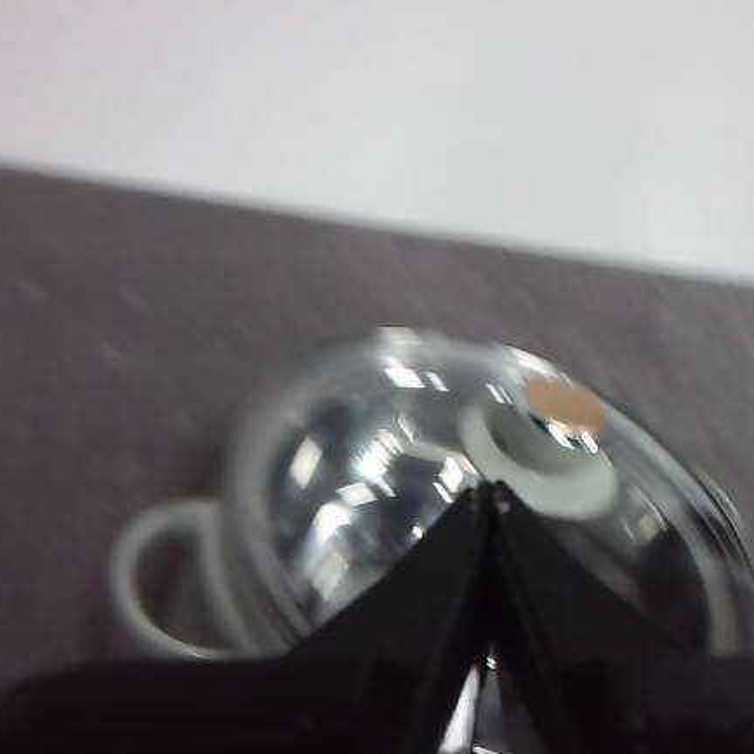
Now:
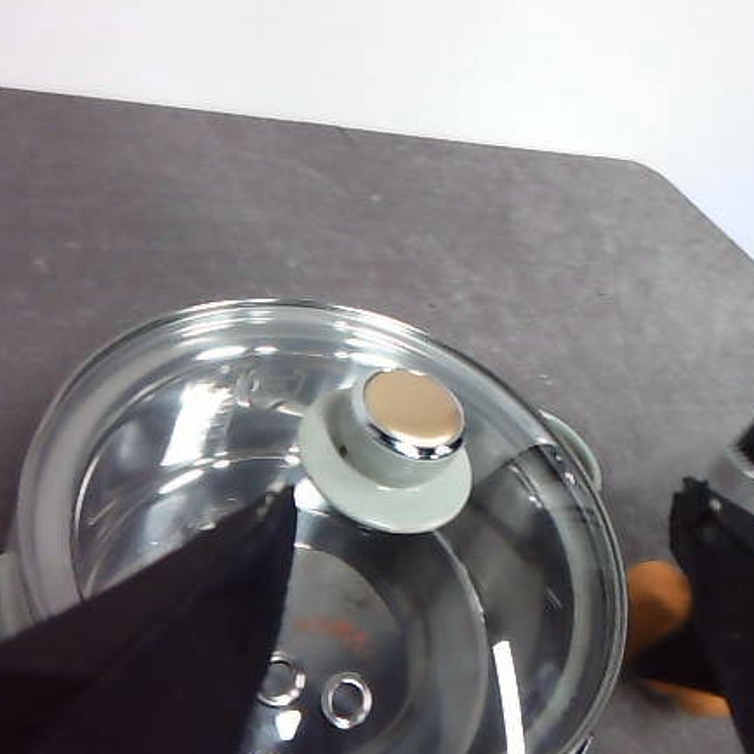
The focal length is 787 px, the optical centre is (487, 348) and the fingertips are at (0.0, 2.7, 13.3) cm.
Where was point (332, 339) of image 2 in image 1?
[485, 371]
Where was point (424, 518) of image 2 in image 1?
[571, 504]
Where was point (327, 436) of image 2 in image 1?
[488, 433]
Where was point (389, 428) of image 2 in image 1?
[543, 414]
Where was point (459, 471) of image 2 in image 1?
[602, 468]
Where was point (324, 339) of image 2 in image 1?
[477, 370]
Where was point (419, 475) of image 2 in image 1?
[568, 464]
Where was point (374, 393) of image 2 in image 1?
[531, 388]
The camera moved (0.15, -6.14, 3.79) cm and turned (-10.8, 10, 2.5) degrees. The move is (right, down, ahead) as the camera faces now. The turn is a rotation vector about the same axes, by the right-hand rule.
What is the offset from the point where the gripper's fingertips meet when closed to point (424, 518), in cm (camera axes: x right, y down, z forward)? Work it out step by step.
In image 1: (571, 504)
Lens distortion: small
With the camera's turn undone = (571, 504) rotated by (10.8, -10, -2.5) degrees = (436, 352)
Parallax in y = 352 − 518 = -166 px
Pixels from centre = 352 − 348 = 4 px
Depth = (focal length × move down − pixels from centre × move ahead) / parallax = (787 × (-6.14) − 4 × 3.79) / (-166) = (-4832.18 − 15.16) / (-166) = -4847.34 / (-166) = 29.2 cm
Right of the camera = (x − centre x) × depth / focal length = (424 − 487) × 29.2 / 787 = -2.3 cm
Down from the camera = (y − centre y) × depth / focal length = (518 − 348) × 29.2 / 787 = 6.3 cm
Offset = (right, down, depth) − fingertips = (-2.3, 6.3, 29.2) − (0.0, 2.7, 13.3) = (-2.3, 3.6, 15.9) cm
Would the fingertips close on that exact spot? no
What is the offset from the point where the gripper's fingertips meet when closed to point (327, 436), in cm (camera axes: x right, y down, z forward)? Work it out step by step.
In image 1: (488, 433)
Lens distortion: small
With the camera's turn undone = (488, 433) rotated by (10.8, -10, -2.5) degrees = (350, 287)
Parallax in y = 287 − 436 = -149 px
Pixels from centre = 287 − 348 = -61 px
Depth = (focal length × move down − pixels from centre × move ahead) / parallax = (787 × (-6.14) − (-61) × 3.79) / (-149) = (-4832.18 − (-231.19)) / (-149) = -4600.99 / (-149) = 30.9 cm
Right of the camera = (x − centre x) × depth / focal length = (327 − 487) × 30.9 / 787 = -6.3 cm
Down from the camera = (y − centre y) × depth / focal length = (436 − 348) × 30.9 / 787 = 3.5 cm
Offset = (right, down, depth) − fingertips = (-6.3, 3.5, 30.9) − (0.0, 2.7, 13.3) = (-6.3, 0.8, 17.6) cm
Would the fingertips close on that exact spot? no
